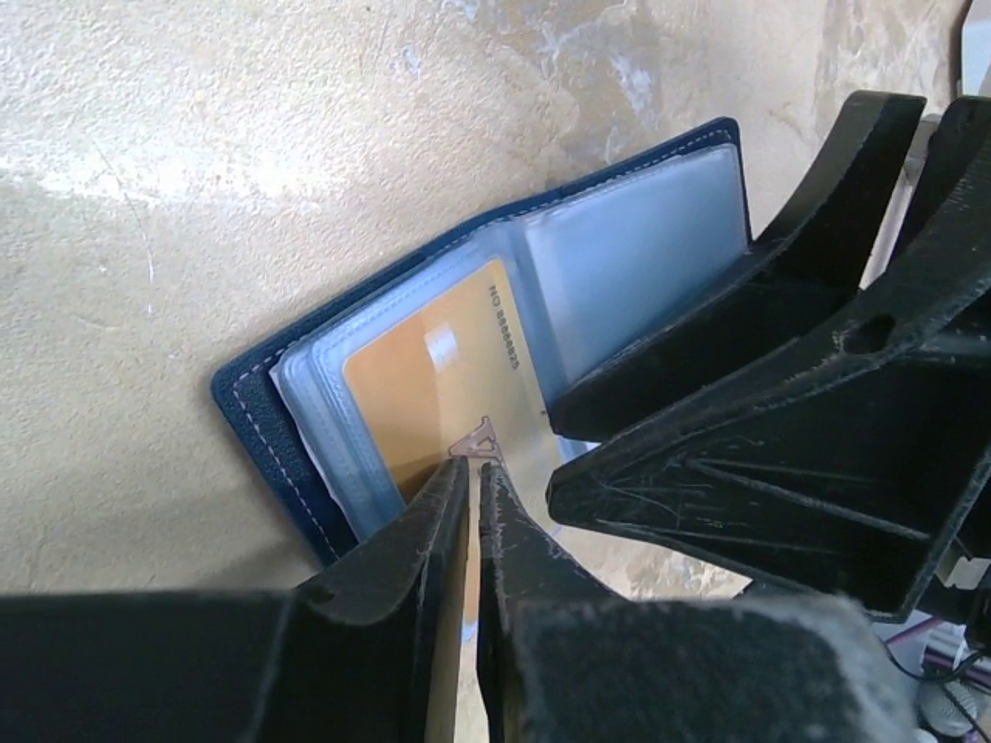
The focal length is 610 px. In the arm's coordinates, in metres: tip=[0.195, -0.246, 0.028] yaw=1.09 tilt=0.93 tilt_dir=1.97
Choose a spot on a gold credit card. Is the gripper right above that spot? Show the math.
Gold credit card: at (445, 386)
Where the gripper would land: (430, 459)
Offset right in the picture ~ -0.001 m
Offset up in the picture ~ 0.021 m
Picture right, in the arm's axes = (cos(yaw), sin(yaw)) = (cos(1.09), sin(1.09)) = (0.462, 0.887)
Picture up, in the arm's axes = (-sin(yaw), cos(yaw)) = (-0.887, 0.462)
Move = offset right * picture right + offset up * picture up = -0.001 * (0.462, 0.887) + 0.021 * (-0.887, 0.462) = (-0.019, 0.009) m
Goal = tip + move = (0.195, -0.246) + (-0.019, 0.009) = (0.176, -0.237) m
Distance to move = sqrt((-0.019)**2 + 0.009**2) = 0.021 m
Lined up (within 0.02 m)? 0.021 >= 0.02, so no
